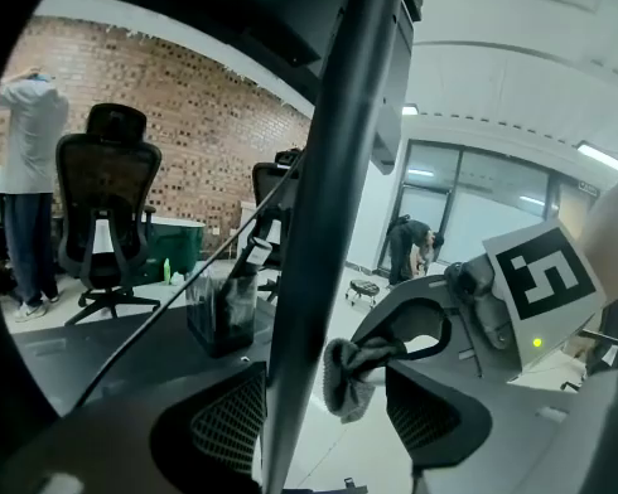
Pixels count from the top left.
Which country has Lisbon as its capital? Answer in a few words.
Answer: Portugal
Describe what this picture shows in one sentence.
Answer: A wide-angle view from a gripper in an office-like room shows a grey cloth near the black jaws, a dark pole in front, office chairs, a brick wall and people in the background.
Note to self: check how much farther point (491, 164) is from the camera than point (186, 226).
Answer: 0.59 m
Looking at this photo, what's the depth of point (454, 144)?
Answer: 2.70 m
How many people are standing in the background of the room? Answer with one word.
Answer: Two
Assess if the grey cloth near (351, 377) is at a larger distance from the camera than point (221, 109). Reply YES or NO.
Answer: NO
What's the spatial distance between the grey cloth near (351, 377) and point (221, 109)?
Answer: 2.99 m
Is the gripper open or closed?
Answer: It is open.
